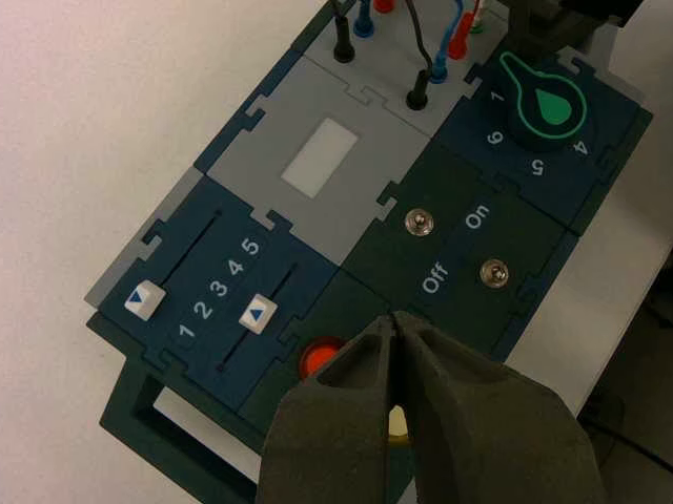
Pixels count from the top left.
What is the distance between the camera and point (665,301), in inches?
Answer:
20.1 inches, roughly.
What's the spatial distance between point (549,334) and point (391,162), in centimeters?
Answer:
Straight line: 18.6 centimeters.
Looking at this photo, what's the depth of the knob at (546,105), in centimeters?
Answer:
It's about 25.7 centimeters away.
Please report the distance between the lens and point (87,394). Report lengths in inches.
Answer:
Maybe 13.4 inches.
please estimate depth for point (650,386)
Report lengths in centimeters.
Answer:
46.8 centimeters from the camera.
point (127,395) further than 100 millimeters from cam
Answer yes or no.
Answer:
Yes
